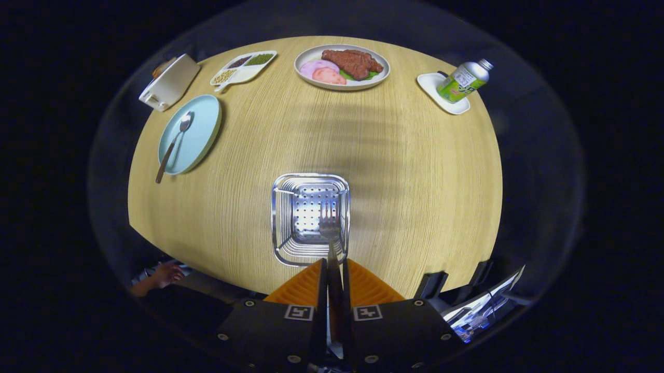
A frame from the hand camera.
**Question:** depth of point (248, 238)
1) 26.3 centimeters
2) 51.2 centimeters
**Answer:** 1

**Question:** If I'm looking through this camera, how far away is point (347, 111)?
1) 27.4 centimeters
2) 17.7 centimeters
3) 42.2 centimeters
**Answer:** 1

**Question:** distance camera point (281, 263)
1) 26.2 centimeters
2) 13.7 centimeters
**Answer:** 1

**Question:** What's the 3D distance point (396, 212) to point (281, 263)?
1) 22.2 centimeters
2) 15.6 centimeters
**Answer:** 1

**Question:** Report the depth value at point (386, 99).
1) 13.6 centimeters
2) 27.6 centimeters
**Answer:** 2

